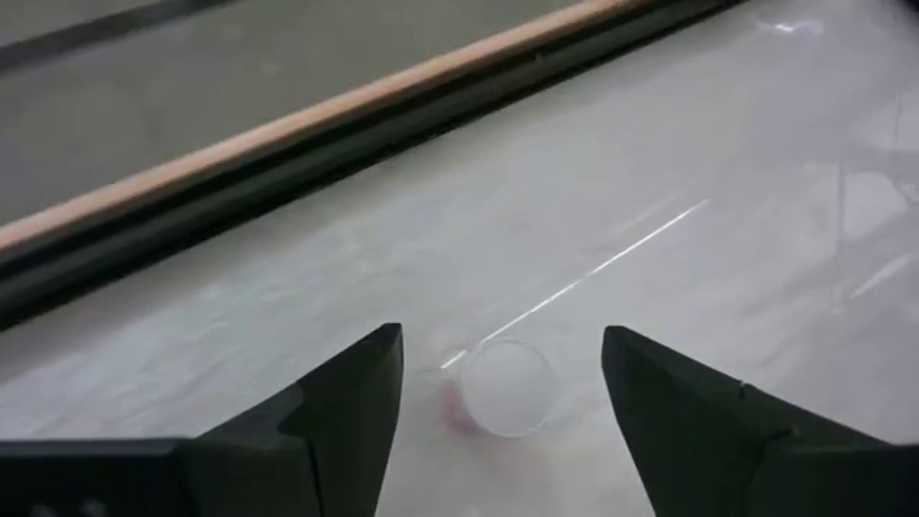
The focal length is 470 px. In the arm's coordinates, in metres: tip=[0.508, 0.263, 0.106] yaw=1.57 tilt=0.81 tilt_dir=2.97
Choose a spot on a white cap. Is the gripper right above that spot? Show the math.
White cap: at (506, 388)
Spot straight below the gripper: (453, 399)
Offset right in the picture ~ 0.020 m
Offset up in the picture ~ 0.004 m
Picture right, in the arm's axes = (cos(yaw), sin(yaw)) = (cos(1.57), sin(1.57)) = (0.001, 1.000)
Picture up, in the arm's axes = (-sin(yaw), cos(yaw)) = (-1.000, 0.001)
Move = offset right * picture right + offset up * picture up = 0.020 * (0.001, 1.000) + 0.004 * (-1.000, 0.001) = (-0.004, 0.020) m
New position = tip + move = (0.508, 0.263) + (-0.004, 0.020) = (0.504, 0.283) m
Length of the move = sqrt((-0.004)**2 + 0.020**2) = 0.02040 m
Lined up (within 0.02 m)? 0.02040 >= 0.02, so no
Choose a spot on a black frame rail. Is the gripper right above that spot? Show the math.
Black frame rail: at (287, 187)
Spot straight below the gripper: (453, 399)
Offset right in the picture ~ -0.075 m
Offset up in the picture ~ 0.086 m
Picture right, in the arm's axes = (cos(yaw), sin(yaw)) = (cos(1.57), sin(1.57)) = (0.001, 1.000)
Picture up, in the arm's axes = (-sin(yaw), cos(yaw)) = (-1.000, 0.001)
Move = offset right * picture right + offset up * picture up = -0.075 * (0.001, 1.000) + 0.086 * (-1.000, 0.001) = (-0.086, -0.075) m
New position = tip + move = (0.508, 0.263) + (-0.086, -0.075) = (0.422, 0.188) m
Length of the move = sqrt((-0.086)**2 + (-0.075)**2) = 0.114 m
Lined up (within 0.02 m)? 0.114 >= 0.02, so no
